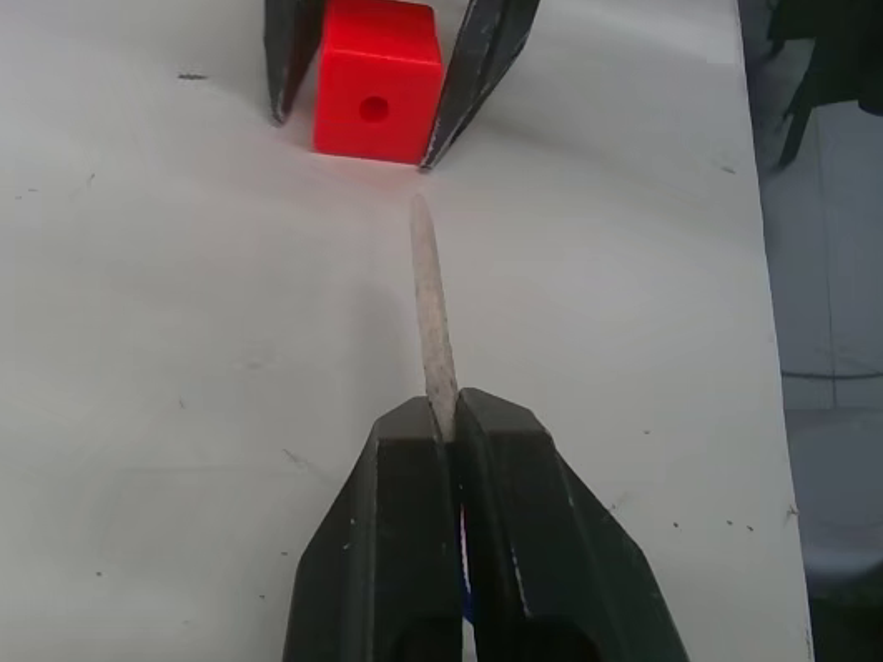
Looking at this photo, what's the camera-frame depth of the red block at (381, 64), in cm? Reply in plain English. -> The estimated depth of the red block at (381, 64) from the camera is 14.8 centimeters.
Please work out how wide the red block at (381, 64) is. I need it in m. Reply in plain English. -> The real width of the red block at (381, 64) is roughly 0.028 meters.
